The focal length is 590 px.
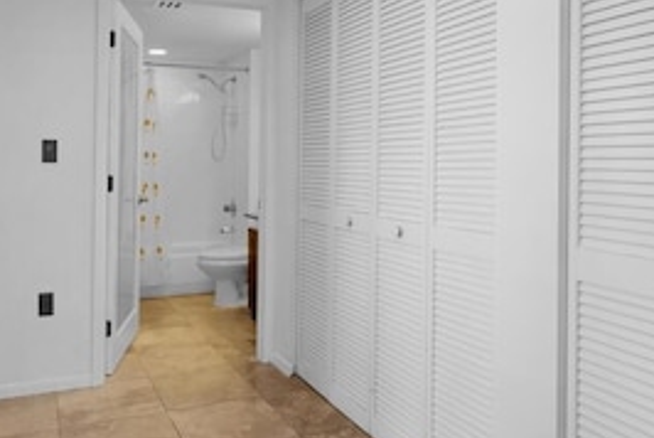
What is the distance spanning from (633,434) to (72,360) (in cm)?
256

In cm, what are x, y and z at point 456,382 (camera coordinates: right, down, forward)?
(43, 55, 218)

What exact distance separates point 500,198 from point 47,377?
2.43 meters

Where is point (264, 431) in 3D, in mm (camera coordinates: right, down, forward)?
(-296, 905, 2660)

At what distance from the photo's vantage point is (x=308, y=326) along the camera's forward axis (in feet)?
10.6

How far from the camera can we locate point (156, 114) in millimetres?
5150

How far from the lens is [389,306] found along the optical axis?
2548 mm

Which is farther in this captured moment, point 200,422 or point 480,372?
point 200,422

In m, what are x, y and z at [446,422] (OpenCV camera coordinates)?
(0.41, 0.71, 2.25)

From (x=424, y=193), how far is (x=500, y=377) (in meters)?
0.71

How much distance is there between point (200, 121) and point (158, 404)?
3096 mm

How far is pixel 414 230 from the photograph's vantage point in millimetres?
2356

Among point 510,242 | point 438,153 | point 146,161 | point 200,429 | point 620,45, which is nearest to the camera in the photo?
point 620,45

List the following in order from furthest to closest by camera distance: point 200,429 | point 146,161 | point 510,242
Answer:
point 146,161
point 200,429
point 510,242

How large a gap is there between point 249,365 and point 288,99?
61.0 inches

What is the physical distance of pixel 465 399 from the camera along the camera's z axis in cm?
214

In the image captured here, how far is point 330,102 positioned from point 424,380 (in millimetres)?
1351

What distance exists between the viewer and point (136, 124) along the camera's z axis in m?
3.63

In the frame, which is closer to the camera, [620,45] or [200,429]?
[620,45]

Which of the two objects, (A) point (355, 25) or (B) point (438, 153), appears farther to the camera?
(A) point (355, 25)

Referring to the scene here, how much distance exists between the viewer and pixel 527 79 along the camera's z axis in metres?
1.73

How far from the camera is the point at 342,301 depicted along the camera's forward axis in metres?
2.90

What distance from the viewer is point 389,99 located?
2.45m
